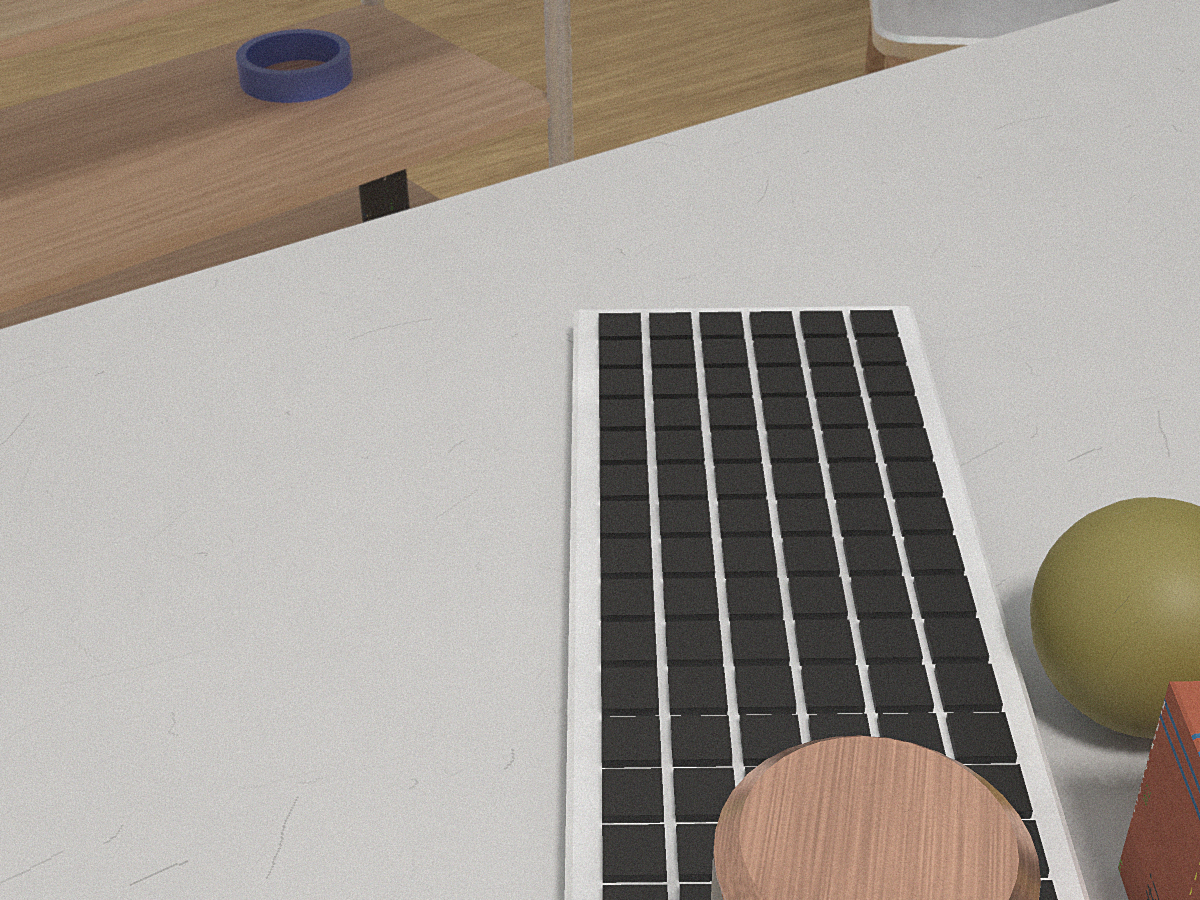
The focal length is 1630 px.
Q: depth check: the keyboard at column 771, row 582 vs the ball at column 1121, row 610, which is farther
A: The keyboard.
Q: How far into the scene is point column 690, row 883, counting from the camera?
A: 406 mm.
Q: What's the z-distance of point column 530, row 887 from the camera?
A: 423 mm.
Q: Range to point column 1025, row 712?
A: 452 mm.
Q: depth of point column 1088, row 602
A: 432 mm.
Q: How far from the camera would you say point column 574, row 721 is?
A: 451 mm.
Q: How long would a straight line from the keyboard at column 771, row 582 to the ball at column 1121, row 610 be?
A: 107 mm.
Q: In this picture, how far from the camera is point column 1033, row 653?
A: 490 mm.
